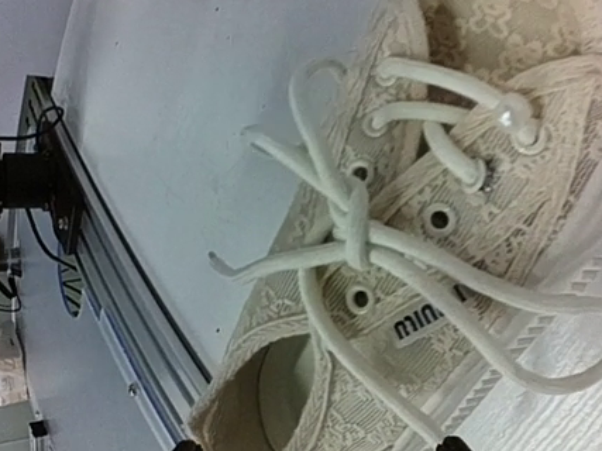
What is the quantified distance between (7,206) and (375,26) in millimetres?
478

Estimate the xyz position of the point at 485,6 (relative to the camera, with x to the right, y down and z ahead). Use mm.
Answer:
(53, -63, 123)

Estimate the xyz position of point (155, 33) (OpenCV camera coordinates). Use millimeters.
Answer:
(-115, -150, 351)

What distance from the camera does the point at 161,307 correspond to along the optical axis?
0.351 meters

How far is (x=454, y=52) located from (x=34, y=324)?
2.427 ft

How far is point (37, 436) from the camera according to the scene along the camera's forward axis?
0.686 m

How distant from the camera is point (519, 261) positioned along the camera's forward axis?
112 millimetres

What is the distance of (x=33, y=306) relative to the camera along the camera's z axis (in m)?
0.670

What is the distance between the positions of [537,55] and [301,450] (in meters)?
0.134

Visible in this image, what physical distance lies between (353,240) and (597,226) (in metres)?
0.063

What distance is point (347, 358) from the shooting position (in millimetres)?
132

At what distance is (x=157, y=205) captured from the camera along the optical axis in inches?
13.71

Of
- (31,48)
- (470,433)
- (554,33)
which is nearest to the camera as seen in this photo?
(554,33)

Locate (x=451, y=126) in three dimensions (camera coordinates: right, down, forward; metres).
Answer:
(0.039, -0.026, 0.120)

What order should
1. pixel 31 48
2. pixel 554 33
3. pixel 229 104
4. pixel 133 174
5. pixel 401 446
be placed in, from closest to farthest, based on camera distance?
pixel 554 33
pixel 401 446
pixel 229 104
pixel 133 174
pixel 31 48

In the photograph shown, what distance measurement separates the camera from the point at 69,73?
53.9 cm

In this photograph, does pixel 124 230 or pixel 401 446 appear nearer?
pixel 401 446

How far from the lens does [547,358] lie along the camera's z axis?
147 mm

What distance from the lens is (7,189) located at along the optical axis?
1.503ft

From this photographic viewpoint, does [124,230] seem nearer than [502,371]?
No

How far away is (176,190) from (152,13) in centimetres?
15.5

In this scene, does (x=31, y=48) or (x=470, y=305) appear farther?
(x=31, y=48)

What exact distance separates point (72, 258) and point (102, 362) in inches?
4.72
